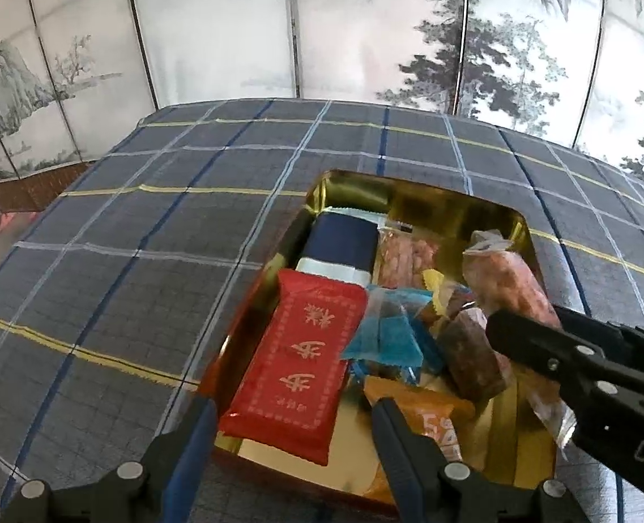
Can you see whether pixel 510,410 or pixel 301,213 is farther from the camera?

I think pixel 301,213.

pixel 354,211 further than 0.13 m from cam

Yes

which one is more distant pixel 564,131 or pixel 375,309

Pixel 564,131 is further away.

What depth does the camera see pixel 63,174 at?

Looks like 1.290 m.

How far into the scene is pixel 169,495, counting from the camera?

I'd estimate 0.060 m.

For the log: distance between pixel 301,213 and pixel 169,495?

Looks like 0.224 m.

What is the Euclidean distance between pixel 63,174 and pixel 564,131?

I get 2.085 m.

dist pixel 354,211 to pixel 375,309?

They're about 0.130 m apart.

